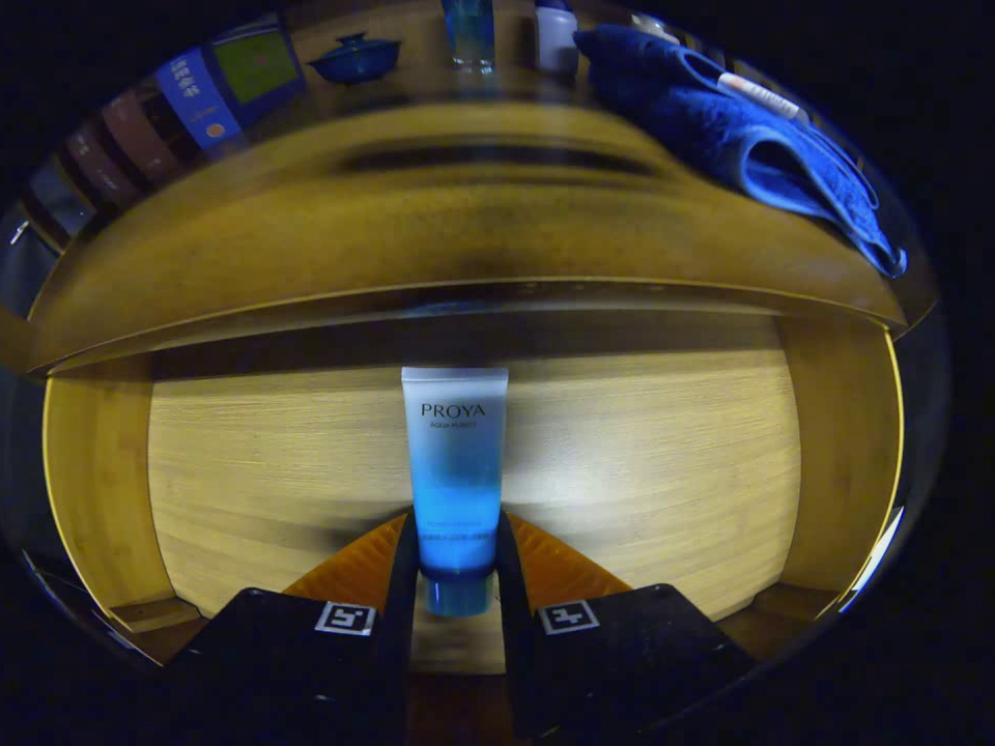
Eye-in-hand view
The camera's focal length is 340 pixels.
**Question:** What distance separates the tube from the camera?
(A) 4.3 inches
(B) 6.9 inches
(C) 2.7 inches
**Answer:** (A)

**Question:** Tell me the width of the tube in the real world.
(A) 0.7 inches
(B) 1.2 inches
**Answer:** (B)

